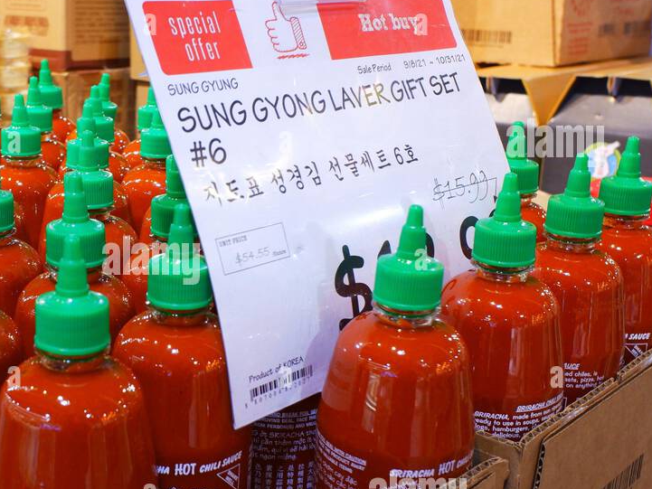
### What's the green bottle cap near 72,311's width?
3.7 centimetres

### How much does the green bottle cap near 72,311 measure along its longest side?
6.2 centimetres

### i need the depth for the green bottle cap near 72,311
68.9 centimetres

